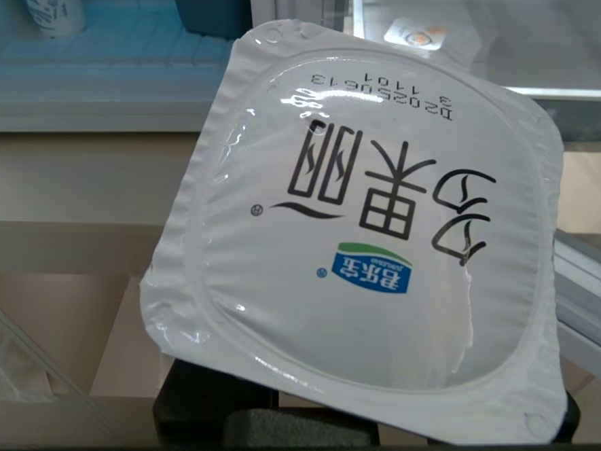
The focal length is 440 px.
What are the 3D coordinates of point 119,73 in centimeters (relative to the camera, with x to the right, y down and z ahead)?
(-19.3, -16.2, 46.5)

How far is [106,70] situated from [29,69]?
0.278ft

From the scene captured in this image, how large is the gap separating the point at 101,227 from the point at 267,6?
0.794 feet

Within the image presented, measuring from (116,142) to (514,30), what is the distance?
56.3cm

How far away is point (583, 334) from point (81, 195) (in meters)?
0.427

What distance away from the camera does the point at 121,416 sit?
884mm

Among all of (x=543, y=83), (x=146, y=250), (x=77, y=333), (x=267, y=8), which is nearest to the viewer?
(x=267, y=8)

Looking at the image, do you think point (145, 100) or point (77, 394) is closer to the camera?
point (145, 100)

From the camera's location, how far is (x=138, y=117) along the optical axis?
17.77 inches

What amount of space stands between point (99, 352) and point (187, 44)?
1.994 ft

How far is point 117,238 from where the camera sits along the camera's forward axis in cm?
41.6

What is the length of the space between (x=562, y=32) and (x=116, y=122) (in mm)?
613

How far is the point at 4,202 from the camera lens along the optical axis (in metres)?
0.417

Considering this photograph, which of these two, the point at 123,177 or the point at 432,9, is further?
the point at 432,9

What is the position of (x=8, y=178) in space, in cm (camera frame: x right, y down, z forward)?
(-29.3, -4.7, 43.8)

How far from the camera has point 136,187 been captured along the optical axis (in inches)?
16.77

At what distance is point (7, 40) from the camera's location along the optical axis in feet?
1.622

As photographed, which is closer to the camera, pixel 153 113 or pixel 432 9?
pixel 153 113

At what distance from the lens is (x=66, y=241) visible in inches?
16.65

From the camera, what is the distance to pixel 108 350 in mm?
844

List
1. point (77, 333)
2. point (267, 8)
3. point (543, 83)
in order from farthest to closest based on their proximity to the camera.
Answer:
point (77, 333), point (543, 83), point (267, 8)

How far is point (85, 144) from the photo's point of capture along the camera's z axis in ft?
1.534

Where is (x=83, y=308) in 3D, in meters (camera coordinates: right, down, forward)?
(-0.380, 0.144, 0.766)
